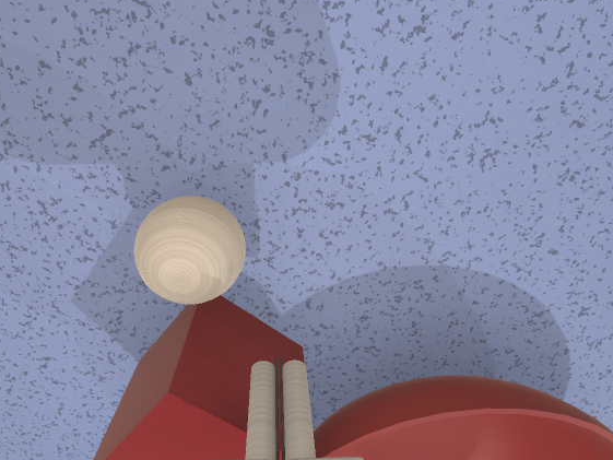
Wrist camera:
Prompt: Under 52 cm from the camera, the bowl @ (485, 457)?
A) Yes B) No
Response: A)

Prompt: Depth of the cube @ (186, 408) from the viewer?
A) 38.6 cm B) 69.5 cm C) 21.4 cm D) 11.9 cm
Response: D)

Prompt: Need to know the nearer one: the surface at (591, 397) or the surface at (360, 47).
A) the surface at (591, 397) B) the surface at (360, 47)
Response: B)

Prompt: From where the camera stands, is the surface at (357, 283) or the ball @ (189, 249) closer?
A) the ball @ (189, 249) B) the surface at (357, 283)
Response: A)

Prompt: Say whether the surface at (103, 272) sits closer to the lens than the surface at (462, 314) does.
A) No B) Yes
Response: B)

